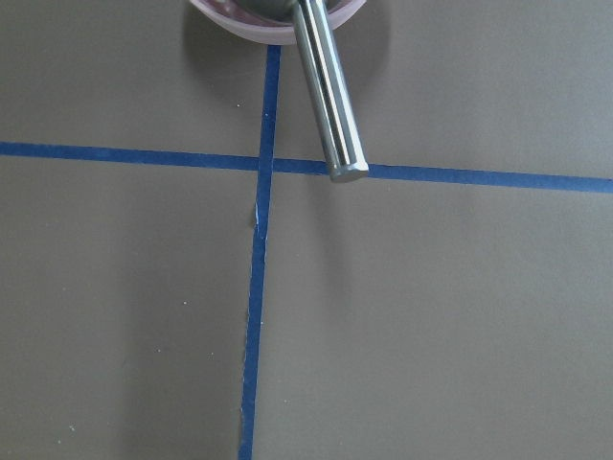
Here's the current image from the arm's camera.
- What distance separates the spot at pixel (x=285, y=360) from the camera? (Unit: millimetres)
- Approximately 319 mm.
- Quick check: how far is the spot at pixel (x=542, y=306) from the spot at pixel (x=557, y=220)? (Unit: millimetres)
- Approximately 62 mm.
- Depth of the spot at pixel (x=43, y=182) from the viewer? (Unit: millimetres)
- Approximately 326 mm.
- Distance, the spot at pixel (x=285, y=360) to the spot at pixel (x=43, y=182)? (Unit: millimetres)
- Approximately 221 mm.
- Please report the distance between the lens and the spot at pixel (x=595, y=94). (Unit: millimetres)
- Approximately 316 mm.
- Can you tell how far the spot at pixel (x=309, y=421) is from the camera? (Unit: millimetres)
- Approximately 317 mm.
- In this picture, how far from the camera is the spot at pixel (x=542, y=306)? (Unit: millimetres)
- Approximately 315 mm.
